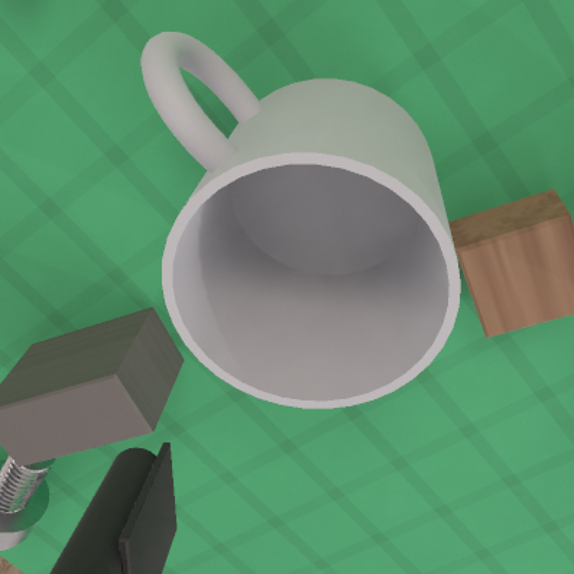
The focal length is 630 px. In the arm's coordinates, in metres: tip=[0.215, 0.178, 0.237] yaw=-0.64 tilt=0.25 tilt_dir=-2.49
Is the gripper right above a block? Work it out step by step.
Block: pixel (522, 263)
Where the gripper would land: (384, 150)
Offset right in the image ≈ 0.049 m
Offset up in the image ≈ -0.036 m
Image right, in the arm's axes = (cos(yaw), sin(yaw)) = (cos(-0.64), sin(-0.64)) = (0.802, -0.597)
Image up, in the arm's axes = (-sin(yaw), cos(yaw)) = (0.597, 0.802)
Move = offset right × image right + offset up × image up = 0.049 × (0.802, -0.597) + (-0.036) × (0.597, 0.802) = (0.018, -0.058) m
Goal = tip + move = (0.215, 0.178) + (0.018, -0.058) = (0.233, 0.120) m
Distance to move = √(0.018² + (-0.058)²) = 0.061 m
Lined up (within 0.02 m)? 0.061 ≥ 0.02, so no
